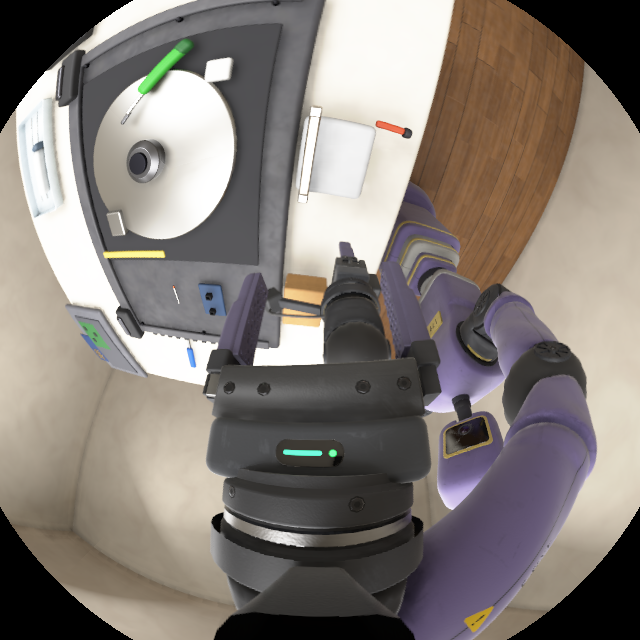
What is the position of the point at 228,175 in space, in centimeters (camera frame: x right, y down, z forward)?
(-14.5, -22.9, 28.2)

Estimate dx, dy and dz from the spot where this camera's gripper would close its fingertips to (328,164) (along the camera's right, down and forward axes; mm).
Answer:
(11, -191, 131)

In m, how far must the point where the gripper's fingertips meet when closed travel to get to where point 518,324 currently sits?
0.218

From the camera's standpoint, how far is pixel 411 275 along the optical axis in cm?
66.2

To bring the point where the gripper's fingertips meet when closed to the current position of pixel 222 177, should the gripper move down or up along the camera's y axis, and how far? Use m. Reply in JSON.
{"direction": "up", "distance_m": 0.203}

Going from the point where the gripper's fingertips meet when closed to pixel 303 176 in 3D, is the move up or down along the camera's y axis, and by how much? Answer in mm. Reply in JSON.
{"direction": "up", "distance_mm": 162}

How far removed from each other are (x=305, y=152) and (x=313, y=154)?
0.40 inches

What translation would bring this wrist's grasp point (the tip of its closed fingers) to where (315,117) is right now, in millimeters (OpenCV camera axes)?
(-6, -206, 54)

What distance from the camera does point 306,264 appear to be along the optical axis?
1.560 ft

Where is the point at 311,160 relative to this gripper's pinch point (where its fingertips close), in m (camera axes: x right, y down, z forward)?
(-0.012, -0.175, 0.103)

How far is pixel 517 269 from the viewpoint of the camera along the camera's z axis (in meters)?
1.197

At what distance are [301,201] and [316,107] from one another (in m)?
0.134

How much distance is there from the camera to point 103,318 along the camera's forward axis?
570 mm

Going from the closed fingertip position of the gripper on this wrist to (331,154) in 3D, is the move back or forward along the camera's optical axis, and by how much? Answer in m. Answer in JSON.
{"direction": "forward", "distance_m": 0.120}

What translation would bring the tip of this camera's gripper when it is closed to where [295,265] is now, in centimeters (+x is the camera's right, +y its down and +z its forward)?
(-5.5, -9.4, 34.9)

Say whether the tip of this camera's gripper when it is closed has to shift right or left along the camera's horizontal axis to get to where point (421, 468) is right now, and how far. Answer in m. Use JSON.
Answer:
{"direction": "right", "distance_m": 0.026}

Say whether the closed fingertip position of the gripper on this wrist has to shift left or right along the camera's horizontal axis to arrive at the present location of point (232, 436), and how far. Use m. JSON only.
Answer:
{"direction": "left", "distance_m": 0.028}

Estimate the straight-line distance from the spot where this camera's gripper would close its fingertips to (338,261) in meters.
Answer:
0.149

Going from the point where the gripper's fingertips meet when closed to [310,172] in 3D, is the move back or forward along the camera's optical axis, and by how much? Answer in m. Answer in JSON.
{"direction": "forward", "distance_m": 0.117}
